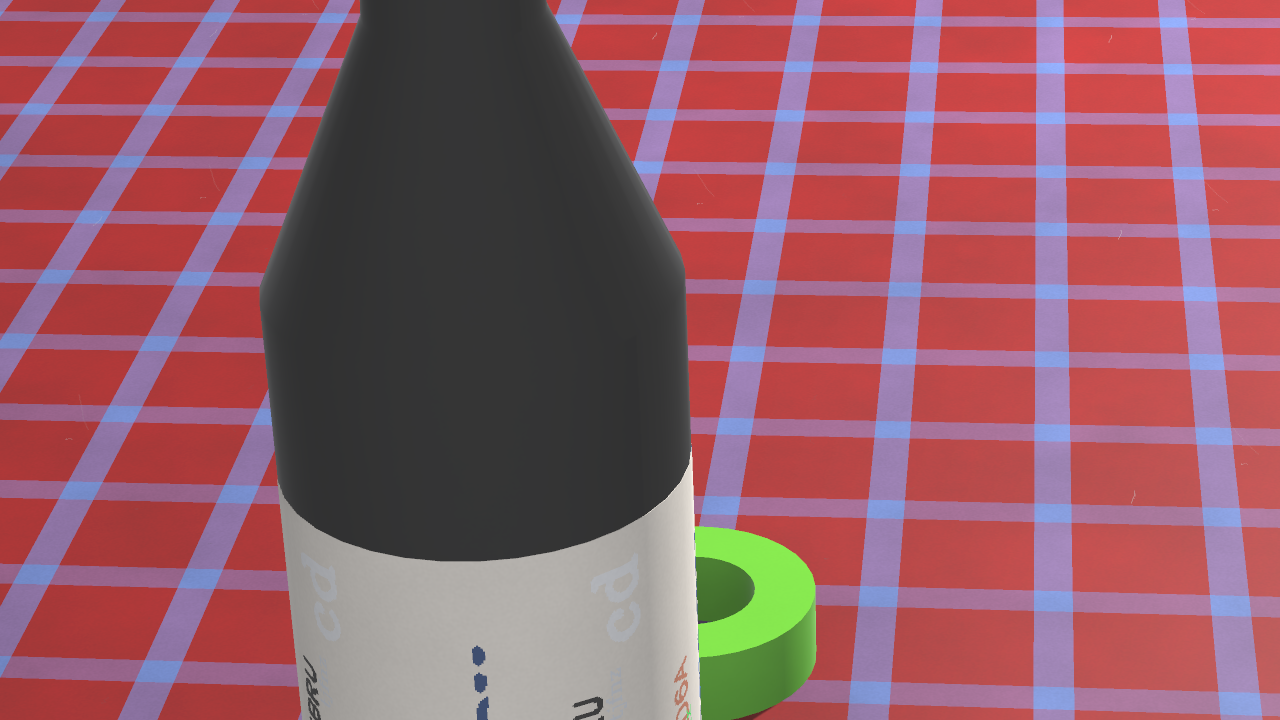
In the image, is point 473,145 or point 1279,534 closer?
point 473,145

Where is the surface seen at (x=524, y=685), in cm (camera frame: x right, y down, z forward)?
(-2.0, 5.8, 56.4)

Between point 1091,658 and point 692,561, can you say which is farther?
point 1091,658

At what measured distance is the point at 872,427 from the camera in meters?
0.90

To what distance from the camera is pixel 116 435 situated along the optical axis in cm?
91.3

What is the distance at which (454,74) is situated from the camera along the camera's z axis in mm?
531

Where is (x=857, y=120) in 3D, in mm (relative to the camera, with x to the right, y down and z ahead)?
(75, -82, 1095)

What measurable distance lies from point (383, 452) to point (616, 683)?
0.06 m

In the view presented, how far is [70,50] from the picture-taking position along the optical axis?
1.18 metres

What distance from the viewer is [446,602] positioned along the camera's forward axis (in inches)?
21.87

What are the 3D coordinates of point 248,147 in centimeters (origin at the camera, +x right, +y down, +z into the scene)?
(-13.4, -7.3, 109.4)

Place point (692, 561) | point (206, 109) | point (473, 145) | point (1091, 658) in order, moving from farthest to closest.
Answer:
point (206, 109), point (1091, 658), point (692, 561), point (473, 145)

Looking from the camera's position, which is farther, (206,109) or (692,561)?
(206,109)

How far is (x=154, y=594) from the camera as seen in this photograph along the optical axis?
0.83 metres

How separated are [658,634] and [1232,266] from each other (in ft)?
1.48

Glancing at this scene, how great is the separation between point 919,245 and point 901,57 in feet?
0.52

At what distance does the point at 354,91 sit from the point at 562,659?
0.351ft

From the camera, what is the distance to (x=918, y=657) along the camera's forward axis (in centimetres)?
79.4

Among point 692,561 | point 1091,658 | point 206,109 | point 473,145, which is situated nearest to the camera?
point 473,145

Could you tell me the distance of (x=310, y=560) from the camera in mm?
569

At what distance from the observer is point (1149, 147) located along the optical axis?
1.06 meters

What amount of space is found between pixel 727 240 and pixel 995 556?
0.21 meters

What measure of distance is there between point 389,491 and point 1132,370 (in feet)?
1.38
